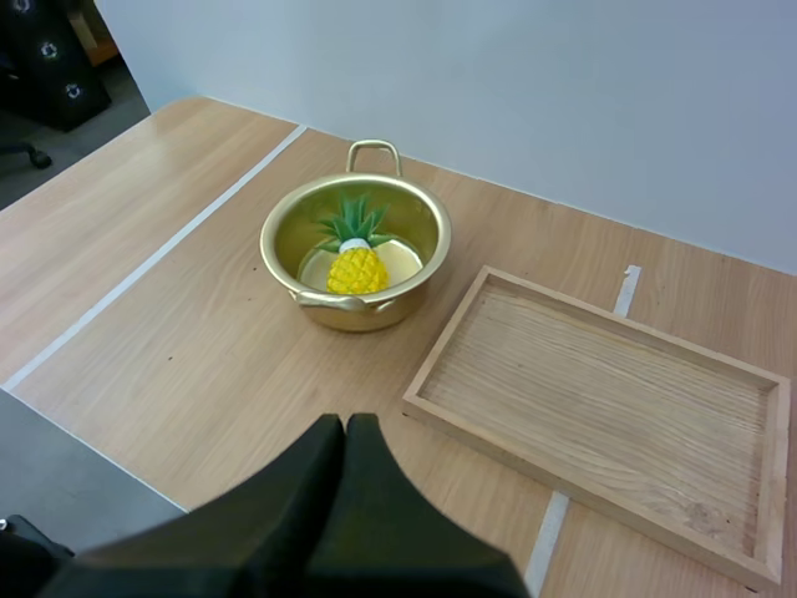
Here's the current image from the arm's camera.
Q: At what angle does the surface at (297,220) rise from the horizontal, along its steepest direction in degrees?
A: 79°
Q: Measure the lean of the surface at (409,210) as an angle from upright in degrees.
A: 8°
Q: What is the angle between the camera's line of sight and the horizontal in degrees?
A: 51°
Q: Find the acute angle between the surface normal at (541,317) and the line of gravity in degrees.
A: 1°
